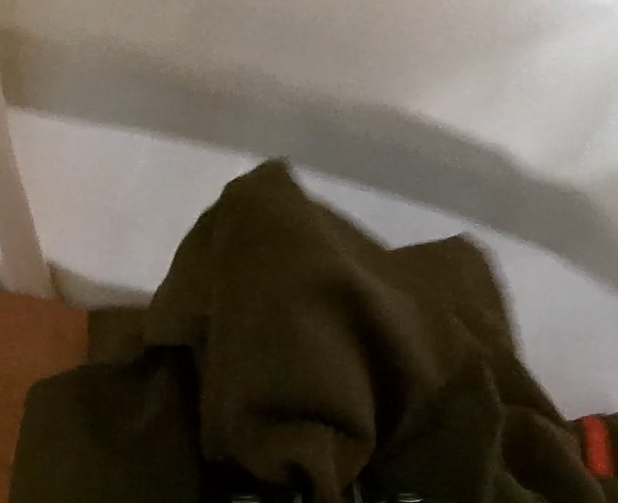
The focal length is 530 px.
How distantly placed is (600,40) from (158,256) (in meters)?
0.239

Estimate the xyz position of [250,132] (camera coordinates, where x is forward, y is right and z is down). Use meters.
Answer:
(0.231, -0.026, -0.053)

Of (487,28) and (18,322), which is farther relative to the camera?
(18,322)

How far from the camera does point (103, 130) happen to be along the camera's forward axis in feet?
0.758

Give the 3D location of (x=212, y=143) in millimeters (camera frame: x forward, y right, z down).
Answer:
(235, -43, -50)

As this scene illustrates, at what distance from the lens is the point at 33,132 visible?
0.756 feet

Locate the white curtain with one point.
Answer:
[373, 49]

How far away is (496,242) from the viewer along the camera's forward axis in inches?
10.05

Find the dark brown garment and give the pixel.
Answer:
(303, 359)

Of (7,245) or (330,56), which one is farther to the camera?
(7,245)

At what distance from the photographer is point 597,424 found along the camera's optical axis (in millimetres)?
241

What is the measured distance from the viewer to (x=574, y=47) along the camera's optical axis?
0.197m

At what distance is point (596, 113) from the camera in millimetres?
213

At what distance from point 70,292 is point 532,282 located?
26.1 centimetres

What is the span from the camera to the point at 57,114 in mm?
225

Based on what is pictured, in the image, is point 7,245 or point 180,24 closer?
point 180,24

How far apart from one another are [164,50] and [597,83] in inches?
7.35

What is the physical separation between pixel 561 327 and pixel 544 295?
0.029 m

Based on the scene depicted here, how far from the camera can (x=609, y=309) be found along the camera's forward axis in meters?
0.273
